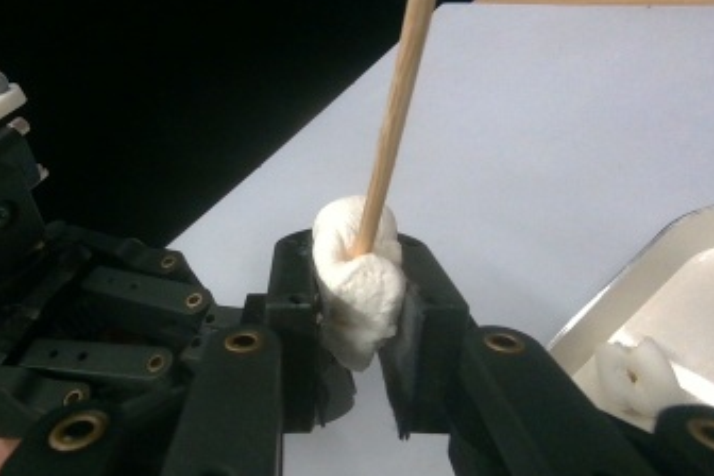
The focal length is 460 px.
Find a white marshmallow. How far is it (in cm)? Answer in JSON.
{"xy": [638, 379], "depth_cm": 17.3}
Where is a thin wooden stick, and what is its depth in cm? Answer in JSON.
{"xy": [409, 64], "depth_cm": 5.8}
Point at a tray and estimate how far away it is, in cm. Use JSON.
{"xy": [674, 300], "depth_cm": 18.7}
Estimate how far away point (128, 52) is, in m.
0.82
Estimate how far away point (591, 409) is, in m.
0.06
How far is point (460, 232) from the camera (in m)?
0.27
